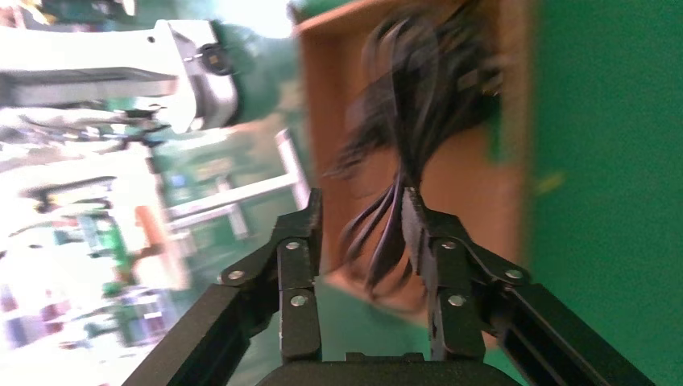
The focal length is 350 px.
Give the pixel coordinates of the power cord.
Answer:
(427, 88)

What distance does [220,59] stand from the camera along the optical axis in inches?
92.71

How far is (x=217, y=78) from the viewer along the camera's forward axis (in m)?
2.336
